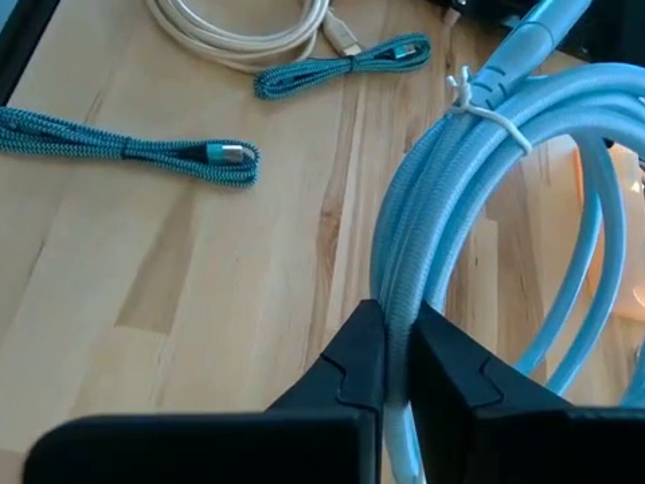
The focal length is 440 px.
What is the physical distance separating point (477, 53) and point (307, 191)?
23.8 centimetres

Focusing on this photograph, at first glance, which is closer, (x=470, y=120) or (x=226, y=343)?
(x=470, y=120)

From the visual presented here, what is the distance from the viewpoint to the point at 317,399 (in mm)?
61

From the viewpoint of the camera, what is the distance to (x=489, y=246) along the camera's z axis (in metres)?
0.34

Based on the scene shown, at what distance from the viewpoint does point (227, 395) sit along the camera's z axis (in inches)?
10.47

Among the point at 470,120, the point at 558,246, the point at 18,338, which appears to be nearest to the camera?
the point at 470,120

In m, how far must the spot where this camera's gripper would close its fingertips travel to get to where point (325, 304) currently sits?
0.19

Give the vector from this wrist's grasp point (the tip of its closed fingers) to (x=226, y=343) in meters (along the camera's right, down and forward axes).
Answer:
(-0.078, 0.044, 0.168)

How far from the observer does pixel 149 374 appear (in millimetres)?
261

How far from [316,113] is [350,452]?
33.4 cm

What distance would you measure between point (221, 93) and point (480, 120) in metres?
0.27

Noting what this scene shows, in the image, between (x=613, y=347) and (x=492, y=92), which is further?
(x=613, y=347)

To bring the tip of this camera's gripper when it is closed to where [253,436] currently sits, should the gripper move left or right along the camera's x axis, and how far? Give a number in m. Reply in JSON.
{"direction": "left", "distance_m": 0.025}

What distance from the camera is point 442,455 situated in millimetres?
70

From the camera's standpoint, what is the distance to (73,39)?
320 millimetres

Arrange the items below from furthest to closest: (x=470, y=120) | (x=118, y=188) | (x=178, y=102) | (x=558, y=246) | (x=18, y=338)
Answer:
(x=558, y=246), (x=178, y=102), (x=118, y=188), (x=18, y=338), (x=470, y=120)

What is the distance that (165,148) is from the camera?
0.973 feet

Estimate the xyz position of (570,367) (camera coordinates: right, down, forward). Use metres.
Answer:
(0.099, 0.050, 0.167)

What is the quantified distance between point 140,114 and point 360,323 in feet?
0.92

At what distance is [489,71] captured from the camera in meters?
0.10

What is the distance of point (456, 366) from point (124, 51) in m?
0.34

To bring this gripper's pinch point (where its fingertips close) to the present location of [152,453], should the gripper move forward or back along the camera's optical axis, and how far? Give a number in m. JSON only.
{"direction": "back", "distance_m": 0.072}

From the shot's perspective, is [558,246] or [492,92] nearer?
[492,92]

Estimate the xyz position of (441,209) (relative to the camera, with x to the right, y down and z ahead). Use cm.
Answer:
(2.6, -0.7, 9.4)

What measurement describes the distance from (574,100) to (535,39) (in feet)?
0.06

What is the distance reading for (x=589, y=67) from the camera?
10.3 cm

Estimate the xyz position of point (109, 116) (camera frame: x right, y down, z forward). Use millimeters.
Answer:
(-144, -86, 308)
